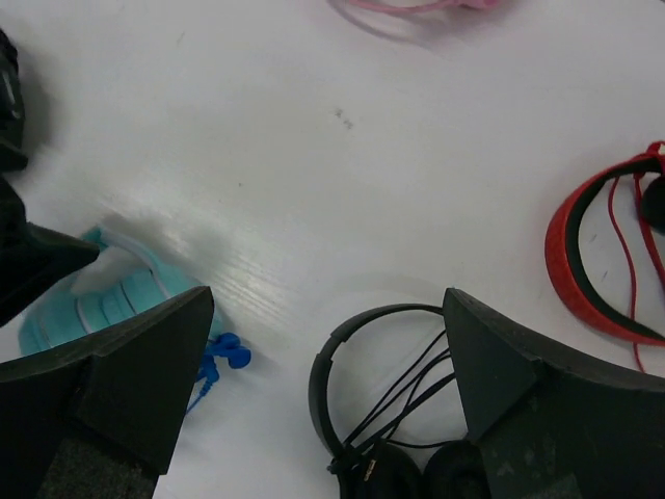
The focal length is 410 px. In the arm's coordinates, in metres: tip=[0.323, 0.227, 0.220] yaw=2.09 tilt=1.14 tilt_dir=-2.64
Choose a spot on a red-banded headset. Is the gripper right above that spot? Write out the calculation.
Red-banded headset: pixel (566, 270)
Spot straight below the gripper: (326, 333)
Offset right in the image ≈ 0.200 m
Offset up in the image ≈ 0.049 m
Image right, in the arm's axes = (cos(yaw), sin(yaw)) = (cos(2.09), sin(2.09)) = (-0.496, 0.868)
Image up, in the arm's axes = (-sin(yaw), cos(yaw)) = (-0.868, -0.496)
Move = offset right × image right + offset up × image up = 0.200 × (-0.496, 0.868) + 0.049 × (-0.868, -0.496) = (-0.142, 0.149) m
Goal = tip + move = (0.323, 0.227) + (-0.142, 0.149) = (0.181, 0.376) m
Distance to move = √((-0.142)² + 0.149²) = 0.206 m
Lined up (within 0.02 m)? 0.206 ≥ 0.02, so no
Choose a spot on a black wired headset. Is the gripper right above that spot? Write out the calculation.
Black wired headset: pixel (390, 478)
Spot straight below the gripper: (326, 333)
Offset right in the image ≈ 0.046 m
Offset up in the image ≈ -0.102 m
Image right, in the arm's axes = (cos(yaw), sin(yaw)) = (cos(2.09), sin(2.09)) = (-0.496, 0.868)
Image up, in the arm's axes = (-sin(yaw), cos(yaw)) = (-0.868, -0.496)
Move = offset right × image right + offset up × image up = 0.046 × (-0.496, 0.868) + (-0.102) × (-0.868, -0.496) = (0.066, 0.091) m
Goal = tip + move = (0.323, 0.227) + (0.066, 0.091) = (0.389, 0.318) m
Distance to move = √(0.066² + 0.091²) = 0.112 m
Lined up (within 0.02 m)? 0.112 ≥ 0.02, so no
